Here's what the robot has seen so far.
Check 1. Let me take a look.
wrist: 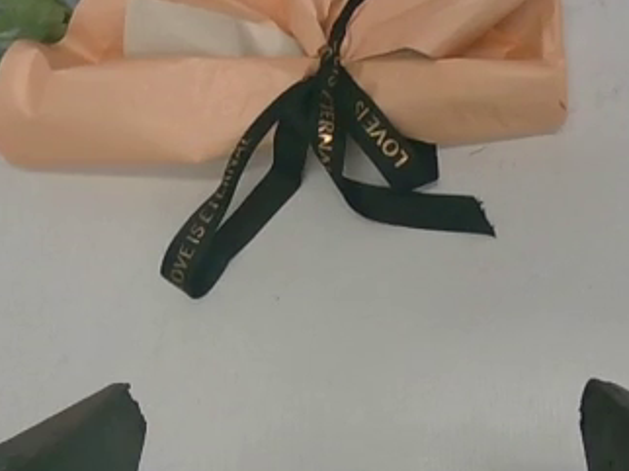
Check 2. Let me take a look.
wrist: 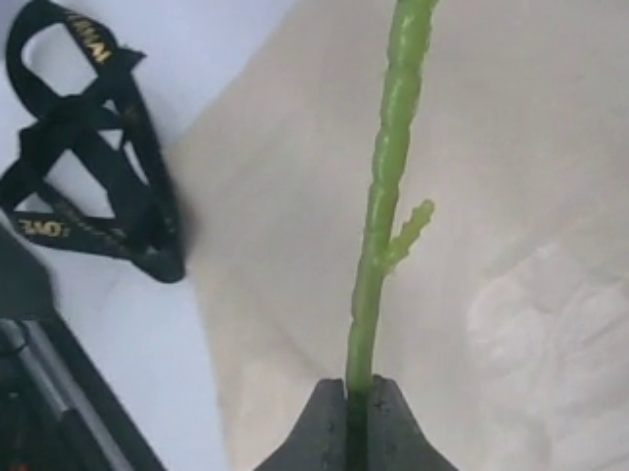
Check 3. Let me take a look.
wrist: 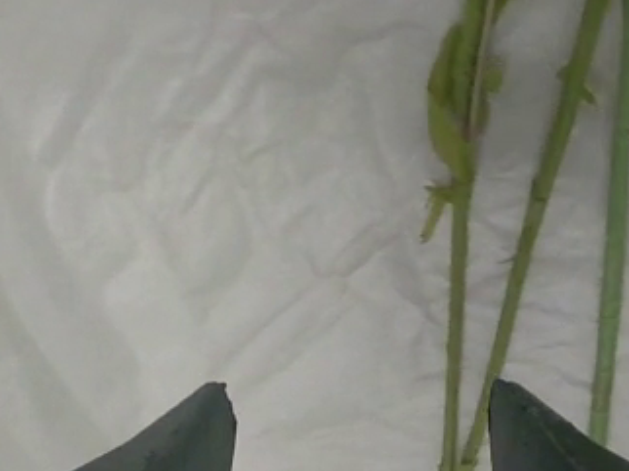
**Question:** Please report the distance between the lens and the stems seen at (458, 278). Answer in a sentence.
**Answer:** The camera sees the stems seen at (458, 278) at a depth of 22.4 centimetres.

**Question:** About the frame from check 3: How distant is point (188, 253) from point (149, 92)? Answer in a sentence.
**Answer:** Measured in 3D, the distance from point (149, 92) to point (188, 253) is 5.1 centimetres.

